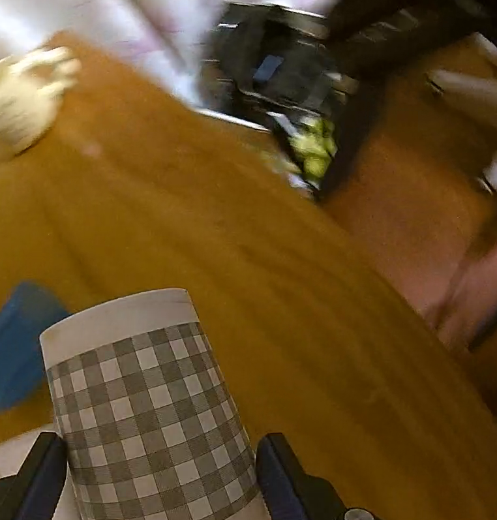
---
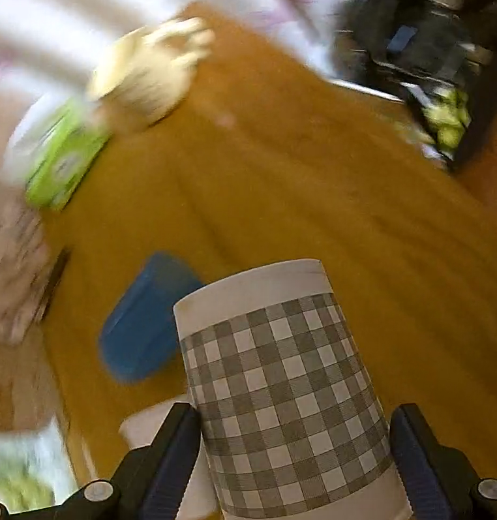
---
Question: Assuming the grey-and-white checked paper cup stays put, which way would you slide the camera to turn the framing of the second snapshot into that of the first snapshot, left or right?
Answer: right

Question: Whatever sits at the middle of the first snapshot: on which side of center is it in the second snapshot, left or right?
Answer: right

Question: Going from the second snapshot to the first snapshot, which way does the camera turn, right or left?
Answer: right

